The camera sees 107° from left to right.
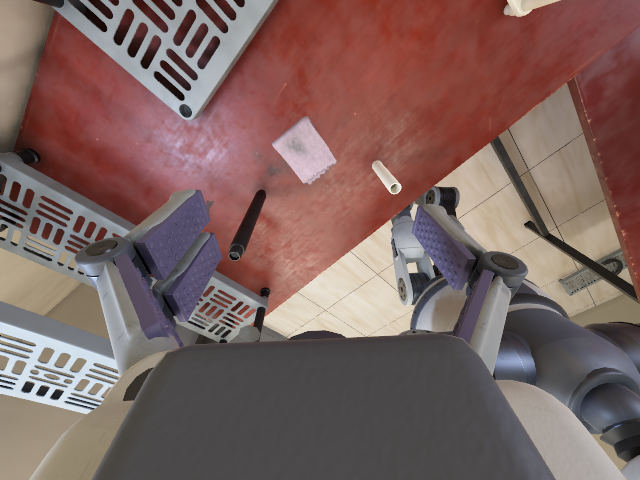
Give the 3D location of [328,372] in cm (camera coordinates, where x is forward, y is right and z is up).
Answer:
(2.0, 0.1, -1.1)

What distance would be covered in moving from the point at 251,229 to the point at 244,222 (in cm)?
1.6

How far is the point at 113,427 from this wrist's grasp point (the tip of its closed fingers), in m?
0.108

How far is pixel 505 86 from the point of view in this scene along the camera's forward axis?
39.4cm

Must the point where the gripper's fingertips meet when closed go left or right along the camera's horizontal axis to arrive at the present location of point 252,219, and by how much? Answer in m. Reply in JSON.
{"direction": "left", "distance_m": 0.104}

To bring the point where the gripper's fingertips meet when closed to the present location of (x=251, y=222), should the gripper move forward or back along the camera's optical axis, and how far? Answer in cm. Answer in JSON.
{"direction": "forward", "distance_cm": 23.5}

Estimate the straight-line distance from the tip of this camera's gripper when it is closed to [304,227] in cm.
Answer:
40.2

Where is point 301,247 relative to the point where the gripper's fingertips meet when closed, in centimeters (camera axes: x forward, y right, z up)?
(43.0, -4.1, -2.6)

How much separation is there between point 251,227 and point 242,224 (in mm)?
14

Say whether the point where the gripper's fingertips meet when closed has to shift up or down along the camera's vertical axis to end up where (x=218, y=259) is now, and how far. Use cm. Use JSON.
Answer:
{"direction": "down", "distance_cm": 2.0}

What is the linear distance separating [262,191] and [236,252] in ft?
0.643

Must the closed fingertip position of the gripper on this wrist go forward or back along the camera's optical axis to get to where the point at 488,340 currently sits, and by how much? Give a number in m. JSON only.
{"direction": "back", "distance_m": 0.066}

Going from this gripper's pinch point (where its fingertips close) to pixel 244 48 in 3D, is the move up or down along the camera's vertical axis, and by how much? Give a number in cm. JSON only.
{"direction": "up", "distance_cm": 26.9}

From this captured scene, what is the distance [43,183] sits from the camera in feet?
1.308

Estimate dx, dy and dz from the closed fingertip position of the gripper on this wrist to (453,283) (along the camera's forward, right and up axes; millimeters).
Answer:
(-32, 60, -27)

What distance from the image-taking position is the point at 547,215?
141.2 cm

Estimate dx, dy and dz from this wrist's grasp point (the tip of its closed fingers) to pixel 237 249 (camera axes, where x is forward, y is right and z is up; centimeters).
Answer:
(17.5, -10.4, -2.1)

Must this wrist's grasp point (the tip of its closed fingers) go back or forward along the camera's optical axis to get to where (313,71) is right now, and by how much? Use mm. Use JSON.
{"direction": "forward", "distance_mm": 242}

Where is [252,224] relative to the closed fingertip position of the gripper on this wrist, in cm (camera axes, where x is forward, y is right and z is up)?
(23.4, -10.2, 1.6)

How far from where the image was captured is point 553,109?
3.592ft
